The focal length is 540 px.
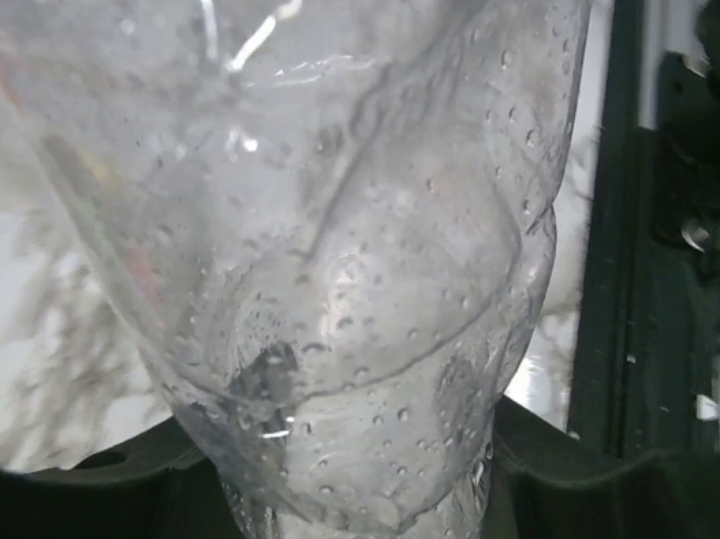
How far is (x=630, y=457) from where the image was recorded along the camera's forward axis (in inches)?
12.44

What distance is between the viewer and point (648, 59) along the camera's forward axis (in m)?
0.473

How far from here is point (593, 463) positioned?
7.0 centimetres

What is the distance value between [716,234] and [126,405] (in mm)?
425

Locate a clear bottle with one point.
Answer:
[347,302]

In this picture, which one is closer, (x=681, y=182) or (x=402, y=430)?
(x=402, y=430)

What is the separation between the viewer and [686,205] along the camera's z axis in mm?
394

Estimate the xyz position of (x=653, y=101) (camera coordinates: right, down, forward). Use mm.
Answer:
(253, -145, 450)

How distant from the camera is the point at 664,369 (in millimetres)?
341

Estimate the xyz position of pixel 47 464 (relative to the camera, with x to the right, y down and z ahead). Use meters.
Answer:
(-0.181, 0.113, 0.313)

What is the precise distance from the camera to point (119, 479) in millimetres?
63

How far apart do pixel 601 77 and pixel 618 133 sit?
0.059 meters

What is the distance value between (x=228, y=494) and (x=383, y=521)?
1.53 inches

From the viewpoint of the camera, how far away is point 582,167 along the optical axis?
415 millimetres

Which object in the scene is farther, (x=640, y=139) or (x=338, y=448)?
(x=640, y=139)

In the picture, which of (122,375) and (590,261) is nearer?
(122,375)

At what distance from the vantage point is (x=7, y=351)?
34.4cm

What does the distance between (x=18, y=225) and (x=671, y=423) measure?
460mm
